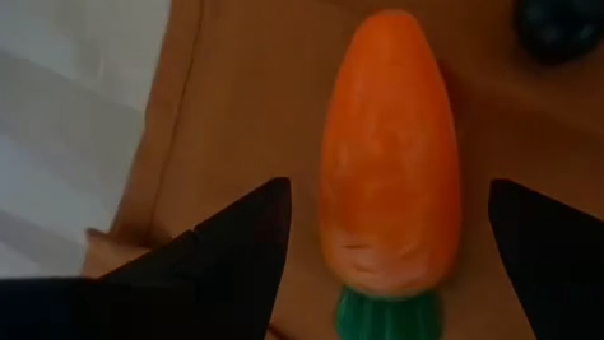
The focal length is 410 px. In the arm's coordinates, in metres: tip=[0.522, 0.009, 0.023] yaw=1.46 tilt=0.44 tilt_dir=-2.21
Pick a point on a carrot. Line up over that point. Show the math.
Carrot: pixel (391, 201)
Where the gripper would land: (396, 199)
Offset right in the picture: about 0.002 m
Offset up in the picture: about 0.002 m
Picture right, in the arm's axes = (cos(yaw), sin(yaw)) = (cos(1.46), sin(1.46)) = (0.111, 0.994)
Picture up, in the arm's axes = (-sin(yaw), cos(yaw)) = (-0.994, 0.111)
Move = offset right * picture right + offset up * picture up = 0.002 * (0.111, 0.994) + 0.002 * (-0.994, 0.111) = (-0.002, 0.002) m
New position = tip + move = (0.522, 0.009) + (-0.002, 0.002) = (0.520, 0.011) m
Length of the move = sqrt((-0.002)^2 + 0.002^2) = 0.003 m
Lined up already (within 0.02 m)? 0.003 < 0.02, so yes
